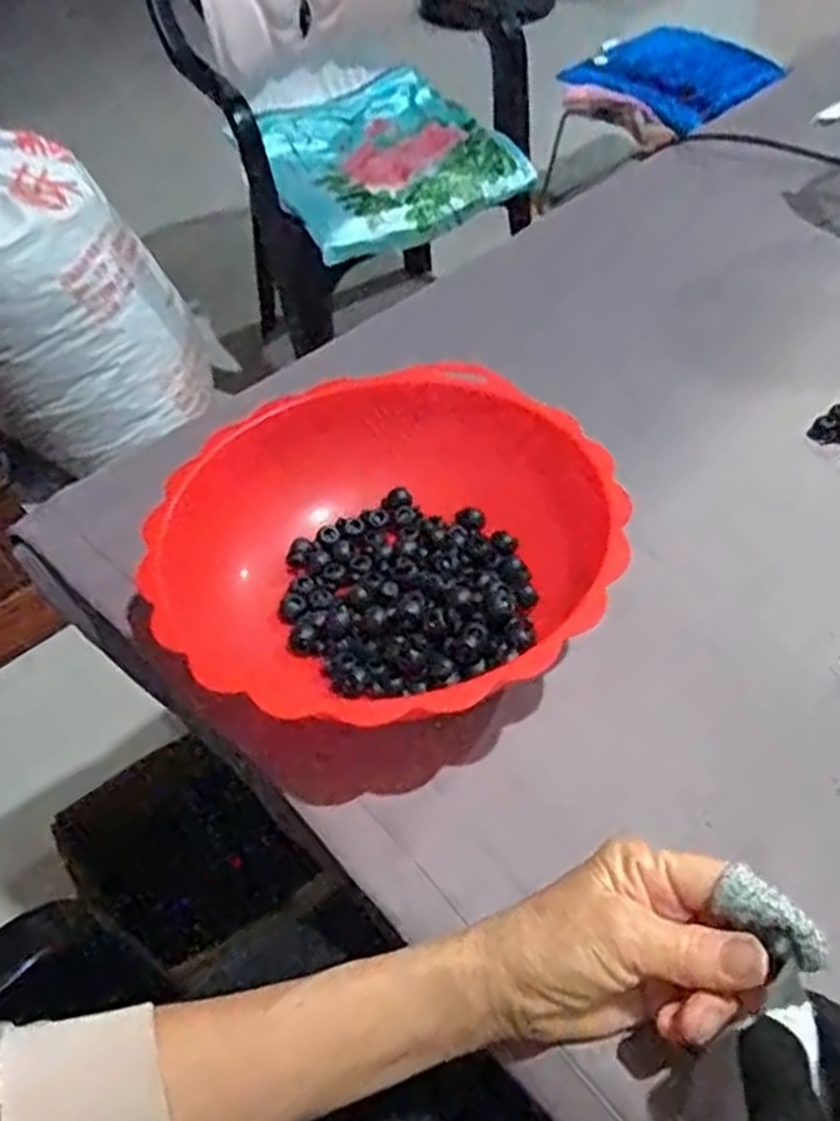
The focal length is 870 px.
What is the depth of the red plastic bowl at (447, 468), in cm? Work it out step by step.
Edges: (141, 538), (629, 538)
True span ≈ 26.2 cm
Apparent span = 629 - 141 = 488 px
Distance = focal length × true span / apparent span = 870 × 26.2 / 488 = 46.7 cm
